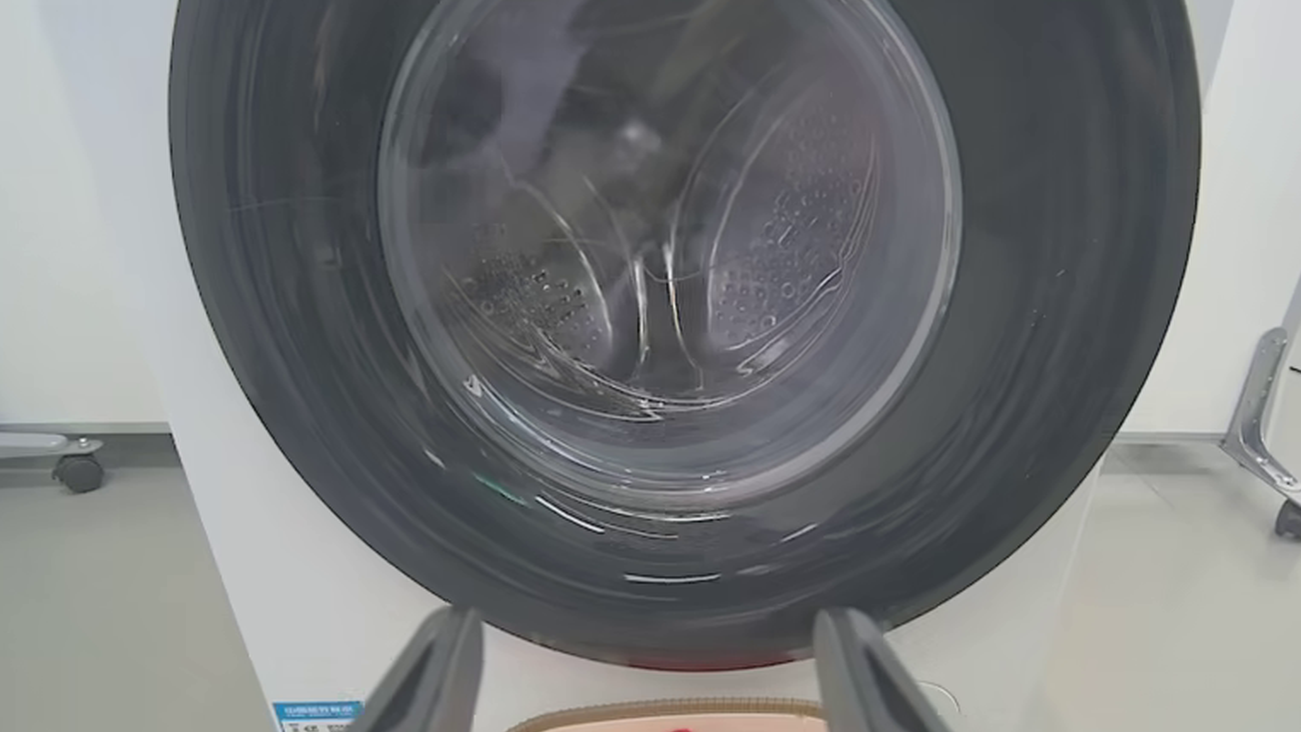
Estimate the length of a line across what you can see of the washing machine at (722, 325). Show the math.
Physical size: about 52.5 cm
Edges: (138, 325), (1165, 325)
Size in the image = 1165 - 138 = 1027 px
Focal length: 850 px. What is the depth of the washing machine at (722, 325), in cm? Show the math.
Depth = focal length * physical size / size in the image = 850 * 52.5 / 1027 = 43.5 cm
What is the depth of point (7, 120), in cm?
89.7
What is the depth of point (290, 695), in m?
0.61
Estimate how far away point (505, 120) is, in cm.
44.6
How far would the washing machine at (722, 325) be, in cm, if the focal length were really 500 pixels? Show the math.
Depth = focal length * physical size / size in the image = 500 * 52.5 / 1027 = 25.6 cm
